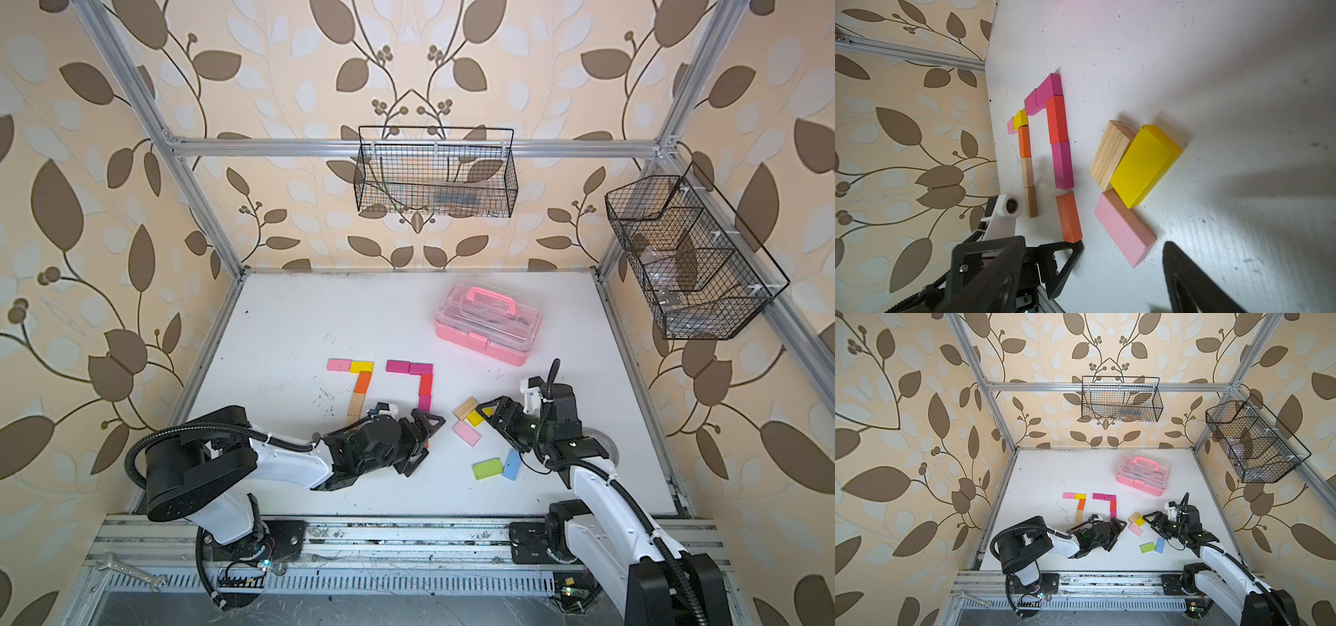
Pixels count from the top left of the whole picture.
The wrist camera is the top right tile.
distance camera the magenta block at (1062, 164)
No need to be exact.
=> approximately 9 in
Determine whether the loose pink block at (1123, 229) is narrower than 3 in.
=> yes
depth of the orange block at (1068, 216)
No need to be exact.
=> approximately 9 in
